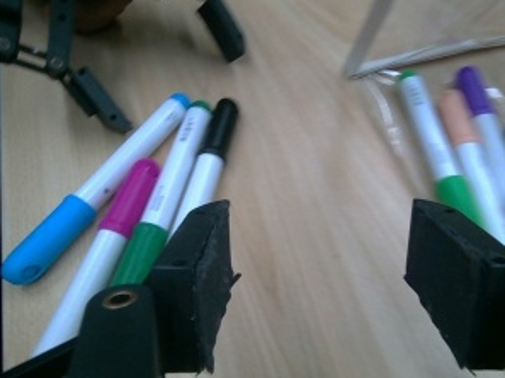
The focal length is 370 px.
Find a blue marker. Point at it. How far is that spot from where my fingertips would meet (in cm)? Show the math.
Where the fingertips would meet: at (317, 222), depth: about 11.2 cm
Blue marker: at (41, 247), depth: about 17.2 cm
Forward = object depth - fingertip depth = 17.2 - 11.2 = 6.0 cm
Right of the fingertips: about -12.4 cm
Down from the fingertips: about 1.5 cm
Total distance = sqrt(forward^2 + right^2 + down^2) = sqrt(6.0^2 + (-12.4)^2 + 1.5^2) = 13.9 cm
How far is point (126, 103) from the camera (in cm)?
23.9
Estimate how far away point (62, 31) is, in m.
0.190
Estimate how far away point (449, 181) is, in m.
0.206
